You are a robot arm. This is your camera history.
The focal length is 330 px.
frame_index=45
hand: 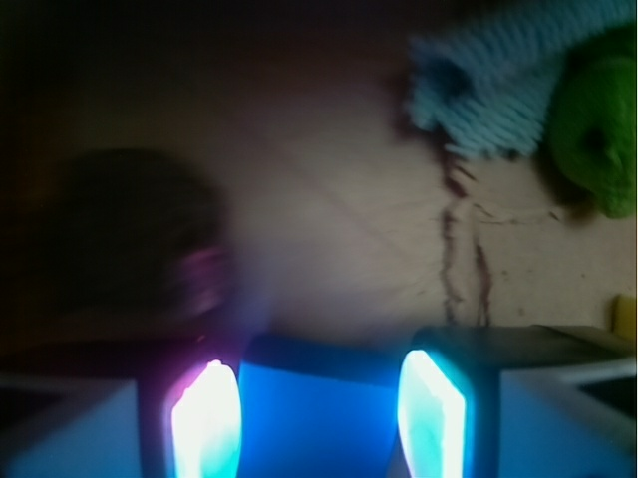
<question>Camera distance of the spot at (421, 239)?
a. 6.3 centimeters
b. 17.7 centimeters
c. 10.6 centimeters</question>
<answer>c</answer>
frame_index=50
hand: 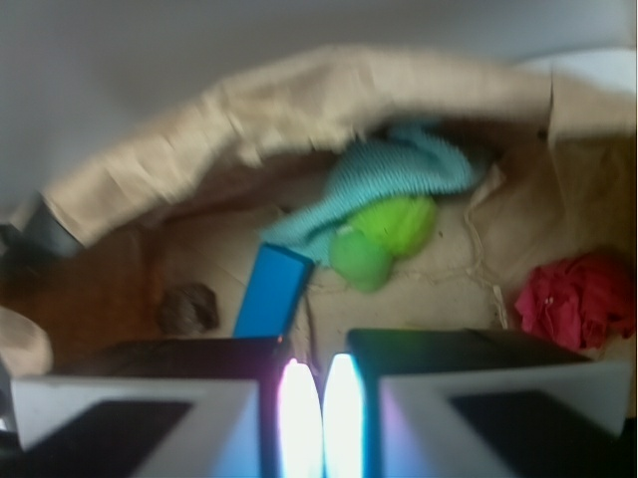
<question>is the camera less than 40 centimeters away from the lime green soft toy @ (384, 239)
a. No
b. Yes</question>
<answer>b</answer>
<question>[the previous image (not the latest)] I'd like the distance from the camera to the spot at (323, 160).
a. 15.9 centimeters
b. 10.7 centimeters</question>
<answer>b</answer>
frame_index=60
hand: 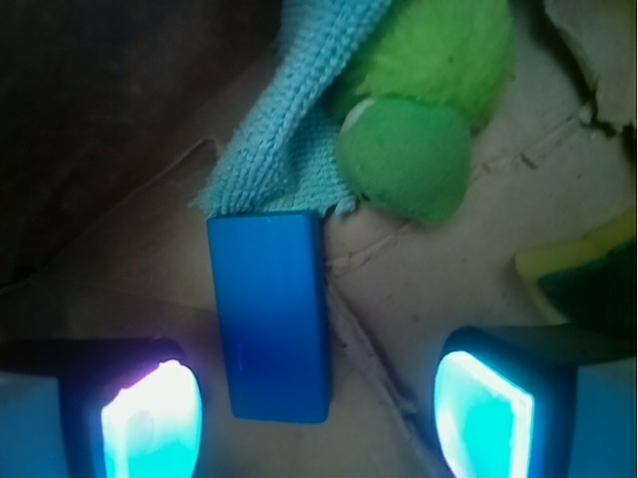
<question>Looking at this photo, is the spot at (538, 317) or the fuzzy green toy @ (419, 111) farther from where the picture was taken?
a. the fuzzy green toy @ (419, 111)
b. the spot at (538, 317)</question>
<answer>b</answer>
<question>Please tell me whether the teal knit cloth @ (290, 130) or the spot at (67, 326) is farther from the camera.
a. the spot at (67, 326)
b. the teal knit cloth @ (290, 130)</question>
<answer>a</answer>
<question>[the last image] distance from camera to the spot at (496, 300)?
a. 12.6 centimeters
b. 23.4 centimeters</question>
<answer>a</answer>
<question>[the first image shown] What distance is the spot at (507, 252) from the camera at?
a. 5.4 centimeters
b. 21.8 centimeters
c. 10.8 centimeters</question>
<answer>c</answer>
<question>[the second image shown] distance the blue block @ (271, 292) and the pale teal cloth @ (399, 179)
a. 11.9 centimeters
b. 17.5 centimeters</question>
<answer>a</answer>
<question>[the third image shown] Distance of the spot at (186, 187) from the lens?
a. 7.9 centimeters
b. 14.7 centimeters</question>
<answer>b</answer>
